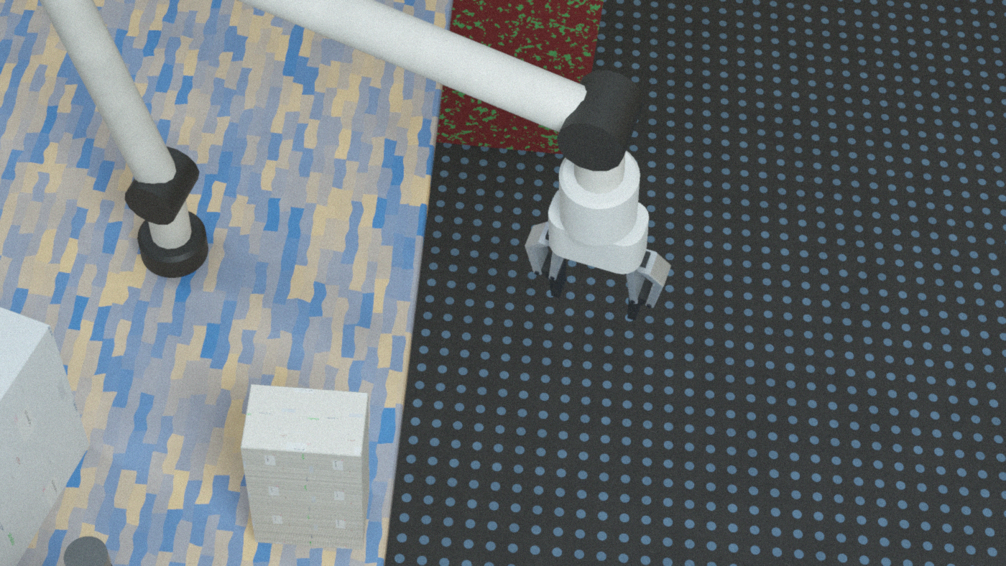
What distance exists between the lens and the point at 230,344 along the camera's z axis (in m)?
1.516

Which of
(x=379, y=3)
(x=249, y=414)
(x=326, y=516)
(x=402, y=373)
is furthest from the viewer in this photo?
(x=402, y=373)

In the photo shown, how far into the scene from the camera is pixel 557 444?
222.0 cm

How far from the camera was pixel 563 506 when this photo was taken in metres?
2.165

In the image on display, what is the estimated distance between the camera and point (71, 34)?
130.4cm

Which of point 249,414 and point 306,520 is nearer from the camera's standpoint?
point 249,414

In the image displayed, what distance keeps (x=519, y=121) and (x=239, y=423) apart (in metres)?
1.113

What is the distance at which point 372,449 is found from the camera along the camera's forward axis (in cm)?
146.0

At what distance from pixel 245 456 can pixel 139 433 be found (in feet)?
0.773

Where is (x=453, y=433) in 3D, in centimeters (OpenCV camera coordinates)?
(-7.3, 22.0, 221.9)

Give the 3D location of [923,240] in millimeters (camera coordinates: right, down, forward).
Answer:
(686, -70, 2481)

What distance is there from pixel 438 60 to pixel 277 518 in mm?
456

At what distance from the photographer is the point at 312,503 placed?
132.5 centimetres

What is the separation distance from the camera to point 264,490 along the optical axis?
130.9 cm

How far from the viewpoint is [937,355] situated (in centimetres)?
235.5

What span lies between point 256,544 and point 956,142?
1646mm

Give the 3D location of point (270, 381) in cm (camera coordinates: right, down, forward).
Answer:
(-22.9, 9.7, 149.4)

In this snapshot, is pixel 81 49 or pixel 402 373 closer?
pixel 81 49

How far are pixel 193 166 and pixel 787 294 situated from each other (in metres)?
1.195

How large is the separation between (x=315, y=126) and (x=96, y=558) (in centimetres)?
72.6

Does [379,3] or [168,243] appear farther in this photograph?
[168,243]

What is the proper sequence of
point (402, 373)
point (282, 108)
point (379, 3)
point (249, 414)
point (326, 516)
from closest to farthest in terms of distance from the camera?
1. point (379, 3)
2. point (249, 414)
3. point (326, 516)
4. point (402, 373)
5. point (282, 108)

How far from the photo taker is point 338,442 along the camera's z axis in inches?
49.39
